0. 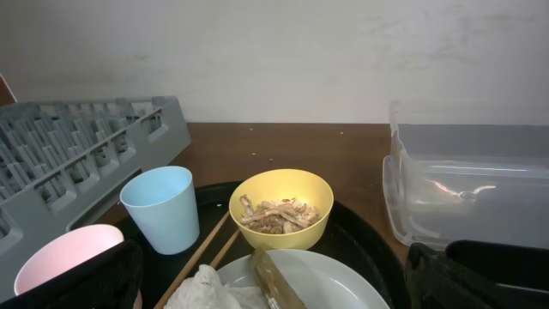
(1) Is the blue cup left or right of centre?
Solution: left
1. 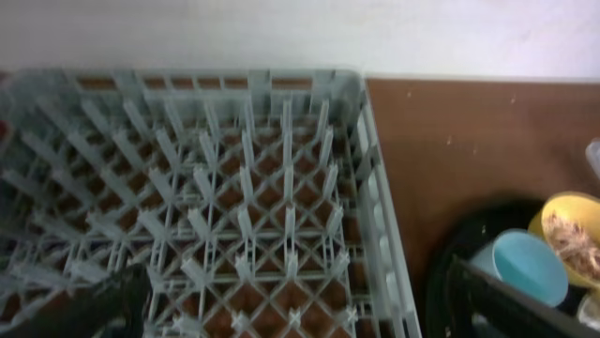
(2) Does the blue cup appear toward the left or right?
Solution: right
